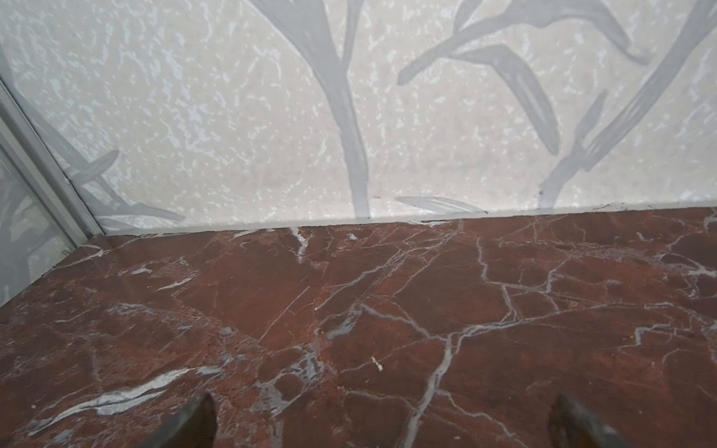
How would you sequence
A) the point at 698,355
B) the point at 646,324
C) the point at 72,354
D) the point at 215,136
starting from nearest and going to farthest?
the point at 698,355
the point at 646,324
the point at 72,354
the point at 215,136

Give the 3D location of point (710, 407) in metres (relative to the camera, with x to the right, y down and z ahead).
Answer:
(0.185, 0.090, 0.163)

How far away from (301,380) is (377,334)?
0.192 ft

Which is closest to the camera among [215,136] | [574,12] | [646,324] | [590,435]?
[590,435]

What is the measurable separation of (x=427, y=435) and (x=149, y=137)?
41.0 cm

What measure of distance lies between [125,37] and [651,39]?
485mm

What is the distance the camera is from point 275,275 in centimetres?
31.6

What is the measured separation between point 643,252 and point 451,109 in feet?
0.651

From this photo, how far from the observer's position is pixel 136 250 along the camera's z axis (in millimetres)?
402

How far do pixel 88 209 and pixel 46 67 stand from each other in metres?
0.175

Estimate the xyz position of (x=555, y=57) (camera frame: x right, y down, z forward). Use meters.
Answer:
(0.175, -0.138, 0.281)

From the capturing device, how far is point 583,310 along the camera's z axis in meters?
0.222

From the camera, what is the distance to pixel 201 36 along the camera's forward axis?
13.00 inches

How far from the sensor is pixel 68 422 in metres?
0.236

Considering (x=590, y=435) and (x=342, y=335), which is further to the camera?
(x=342, y=335)

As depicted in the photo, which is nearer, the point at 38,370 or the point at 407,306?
the point at 407,306

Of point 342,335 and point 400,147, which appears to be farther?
point 400,147

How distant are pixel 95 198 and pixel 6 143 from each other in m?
0.098

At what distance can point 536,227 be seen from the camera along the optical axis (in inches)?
11.79

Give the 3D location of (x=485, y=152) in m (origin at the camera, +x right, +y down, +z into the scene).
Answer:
(0.132, -0.069, 0.335)

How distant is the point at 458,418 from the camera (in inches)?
7.28

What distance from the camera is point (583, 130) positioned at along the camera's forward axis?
0.306 m

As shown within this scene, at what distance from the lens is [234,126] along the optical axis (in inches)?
14.73
